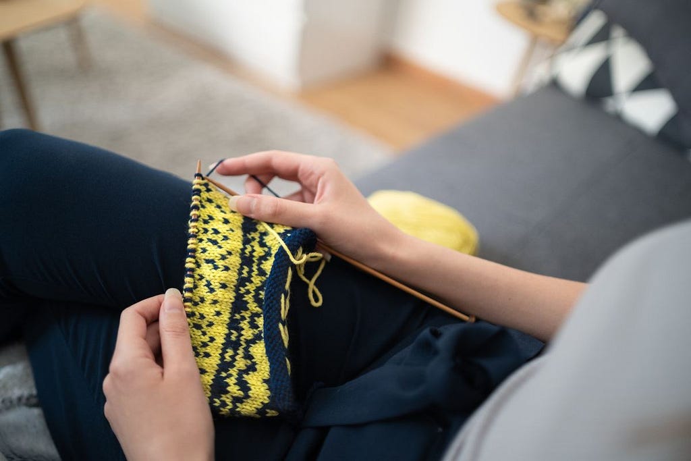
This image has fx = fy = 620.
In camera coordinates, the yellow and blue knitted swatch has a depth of 20.0 in.
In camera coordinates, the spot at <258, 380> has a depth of 19.2 in.
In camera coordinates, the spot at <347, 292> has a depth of 21.6 in.
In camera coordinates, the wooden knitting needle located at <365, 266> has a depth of 21.7 in.
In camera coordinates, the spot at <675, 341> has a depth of 11.6 in.
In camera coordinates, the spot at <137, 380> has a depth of 17.2 in.
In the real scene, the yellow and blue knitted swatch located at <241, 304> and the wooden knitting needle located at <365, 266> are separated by 4.5 in, point to point.
